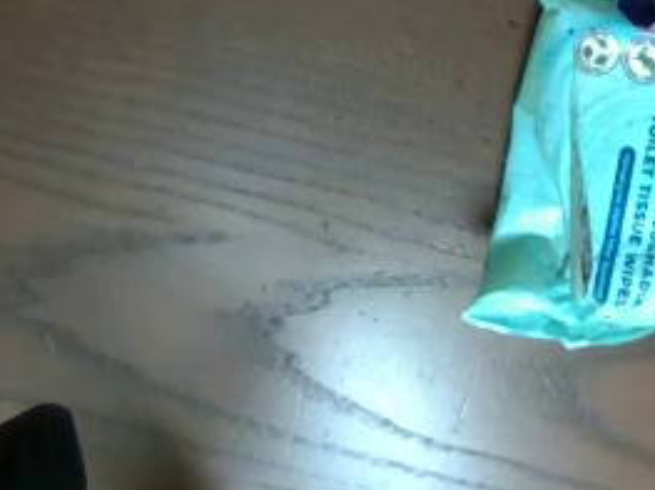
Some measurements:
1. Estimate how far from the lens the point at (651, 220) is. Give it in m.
It's roughly 0.234 m from the lens.
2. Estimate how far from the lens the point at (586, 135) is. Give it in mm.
Depth: 236 mm.
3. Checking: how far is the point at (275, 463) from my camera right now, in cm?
I'd estimate 32.2 cm.
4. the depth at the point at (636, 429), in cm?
Approximately 30.4 cm.
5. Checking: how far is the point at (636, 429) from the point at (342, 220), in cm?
The distance is about 14.0 cm.
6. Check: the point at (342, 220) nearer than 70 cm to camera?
yes
